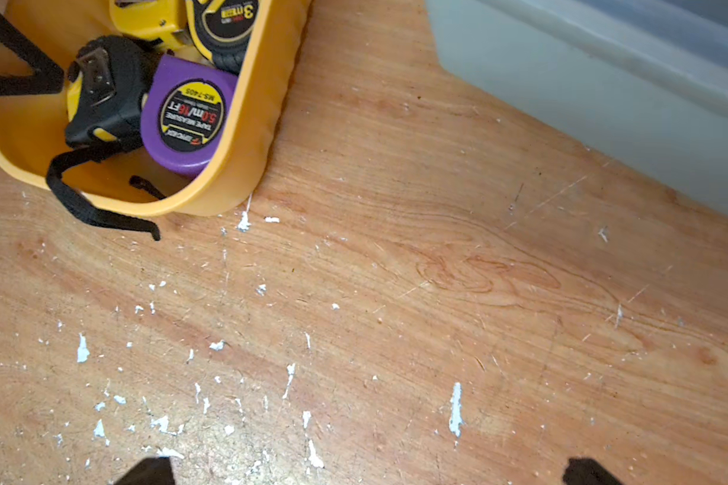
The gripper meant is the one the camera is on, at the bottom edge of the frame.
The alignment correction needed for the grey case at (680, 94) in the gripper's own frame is 10 cm right and 7 cm up.
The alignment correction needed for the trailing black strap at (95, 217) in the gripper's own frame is 16 cm left and 1 cm up.
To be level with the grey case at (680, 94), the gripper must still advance 8 cm.
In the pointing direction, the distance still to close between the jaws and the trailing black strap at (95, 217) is 14 cm.
